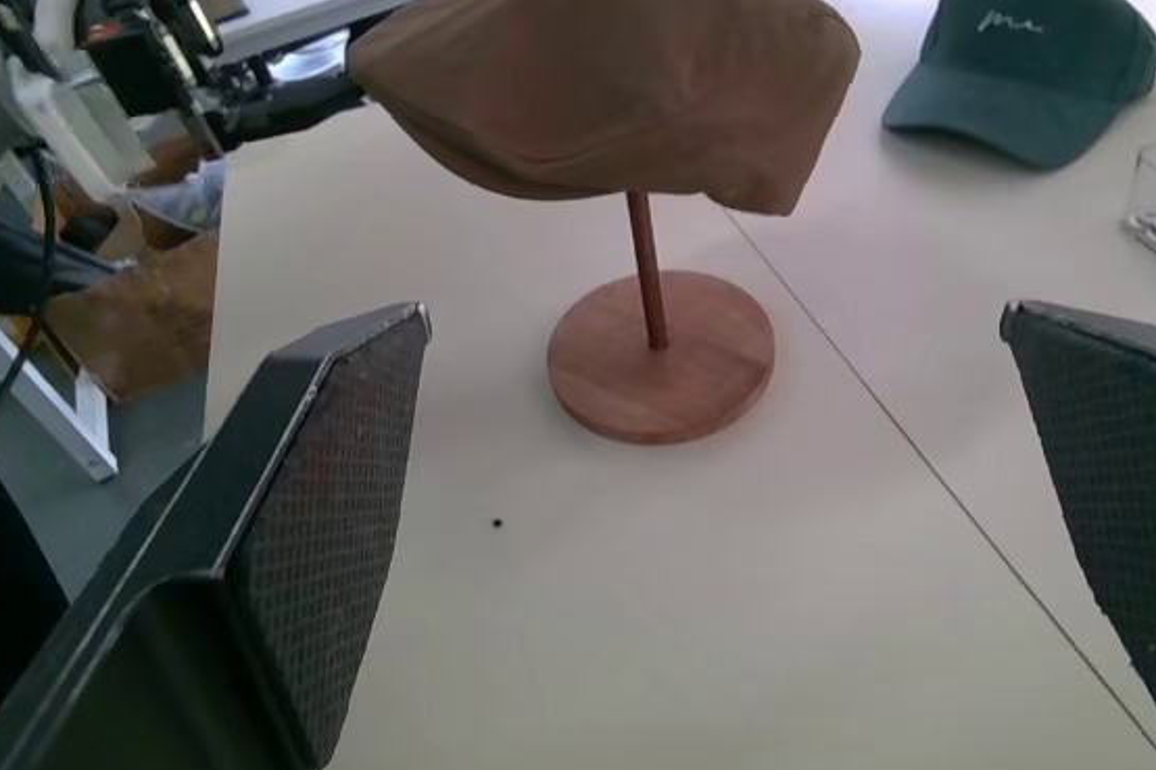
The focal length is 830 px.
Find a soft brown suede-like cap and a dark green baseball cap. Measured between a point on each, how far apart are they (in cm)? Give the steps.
Soft brown suede-like cap: at (645, 55), depth ≈ 35.0 cm
Dark green baseball cap: at (994, 49), depth ≈ 67.5 cm
Offset across the image ≈ 32.2 cm
Depth offset = 67.5 − 35.0 = 32.5 cm
Straight-line distance = √(offset across the image² + depth offset²) = √(32.2² + 32.5²) = 45.8 cm
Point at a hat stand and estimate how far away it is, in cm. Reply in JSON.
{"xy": [660, 357], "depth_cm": 49.7}
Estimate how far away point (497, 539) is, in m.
0.426
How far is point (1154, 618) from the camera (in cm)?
7.6
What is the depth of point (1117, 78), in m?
0.664
